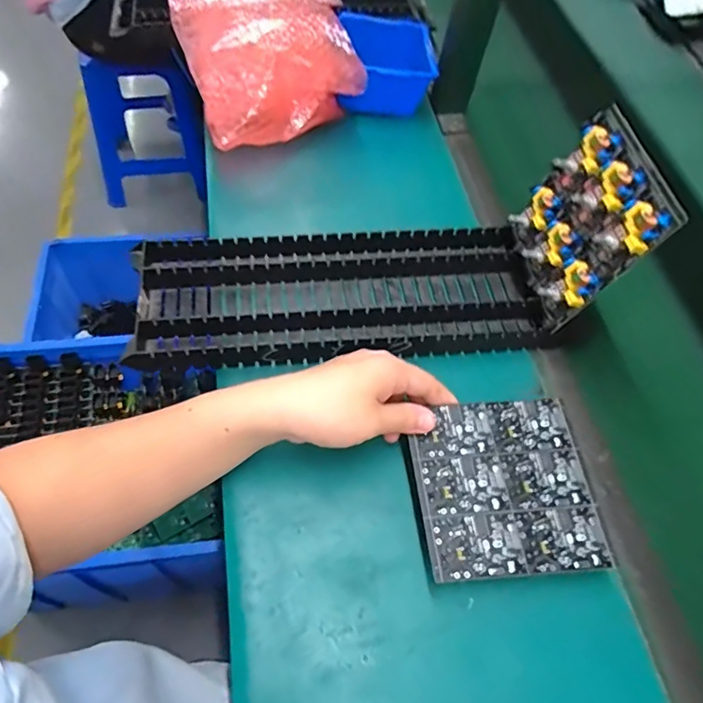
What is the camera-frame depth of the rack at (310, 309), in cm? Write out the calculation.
Opposite edges: (135, 311), (535, 295)
True size across the view ≈ 40.1 cm
Apparent size = √((535 - 135)² + (311 - 295)²) = 400 px
Focal length ≈ 520 px
Distance from the camera = focal length · true size / apparent size = 520 · 40.1 / 400 = 52.1 cm
